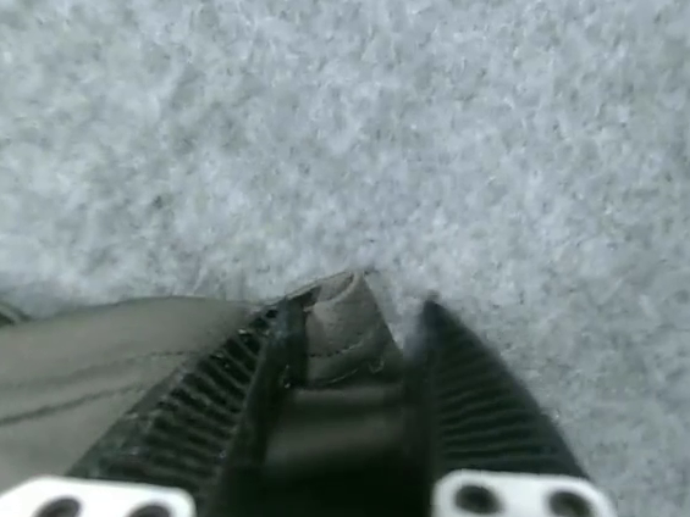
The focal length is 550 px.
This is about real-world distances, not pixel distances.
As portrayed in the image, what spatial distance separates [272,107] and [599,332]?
8.7 cm

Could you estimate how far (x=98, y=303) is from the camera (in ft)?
0.40

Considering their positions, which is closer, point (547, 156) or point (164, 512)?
point (164, 512)

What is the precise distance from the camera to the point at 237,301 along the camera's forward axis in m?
0.12

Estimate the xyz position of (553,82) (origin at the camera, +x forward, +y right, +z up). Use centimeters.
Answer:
(11.6, 4.4, 3.7)

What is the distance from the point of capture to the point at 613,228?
12.2 centimetres

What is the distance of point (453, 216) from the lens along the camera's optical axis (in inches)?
4.73

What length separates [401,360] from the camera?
0.392 ft

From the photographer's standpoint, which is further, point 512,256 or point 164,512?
point 512,256

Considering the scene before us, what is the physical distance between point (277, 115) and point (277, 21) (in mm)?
19

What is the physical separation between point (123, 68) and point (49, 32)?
0.02 m

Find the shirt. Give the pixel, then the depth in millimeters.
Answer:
(342, 312), 119 millimeters

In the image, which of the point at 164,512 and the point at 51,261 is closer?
the point at 164,512

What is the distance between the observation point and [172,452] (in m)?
0.09

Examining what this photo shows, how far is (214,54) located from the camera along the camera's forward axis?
0.11 meters

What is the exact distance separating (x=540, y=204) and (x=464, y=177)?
1.8 centimetres

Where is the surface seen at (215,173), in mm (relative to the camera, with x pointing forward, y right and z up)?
(117, -27, 18)

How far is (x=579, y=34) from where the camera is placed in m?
0.12
